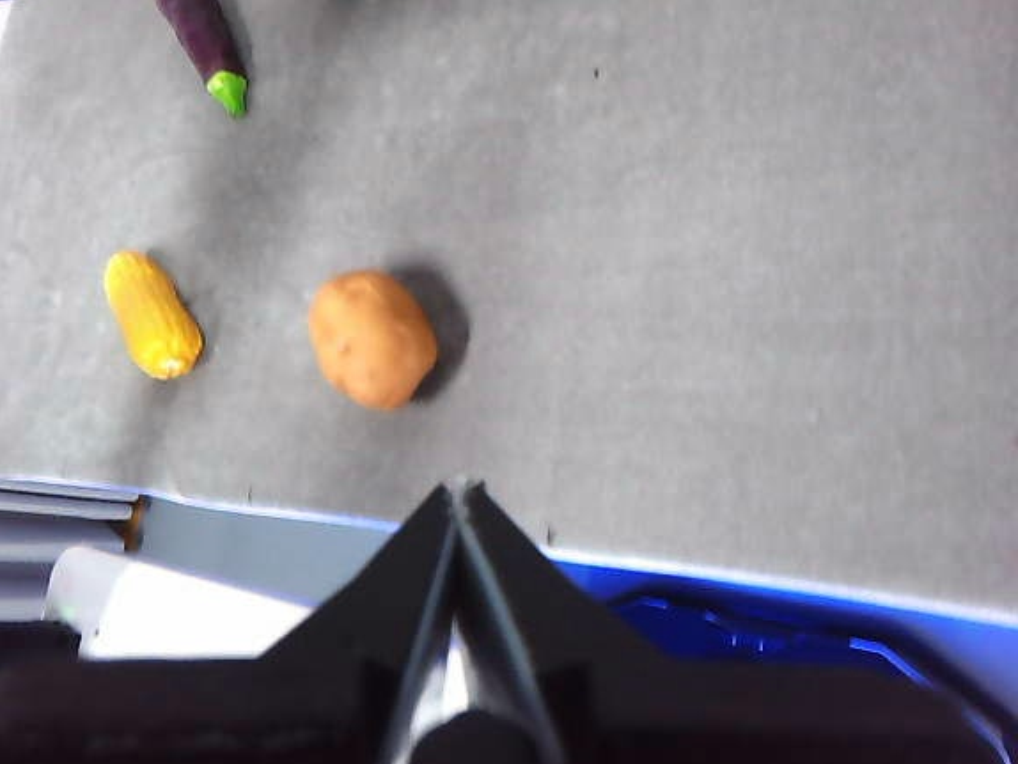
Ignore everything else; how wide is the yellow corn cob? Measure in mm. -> 44 mm, roughly.
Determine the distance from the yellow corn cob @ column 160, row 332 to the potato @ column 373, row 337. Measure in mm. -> It's about 215 mm.
